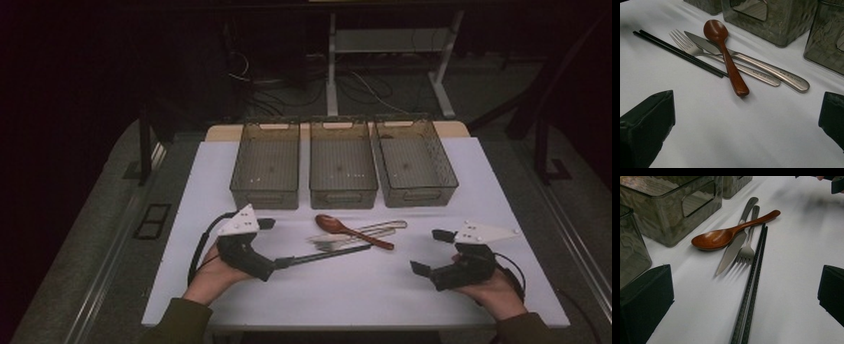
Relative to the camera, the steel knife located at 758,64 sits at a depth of 207mm.
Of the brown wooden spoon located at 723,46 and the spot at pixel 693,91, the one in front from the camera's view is the spot at pixel 693,91.
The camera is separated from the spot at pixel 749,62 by 213mm.
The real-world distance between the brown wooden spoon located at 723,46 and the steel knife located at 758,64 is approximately 63mm.
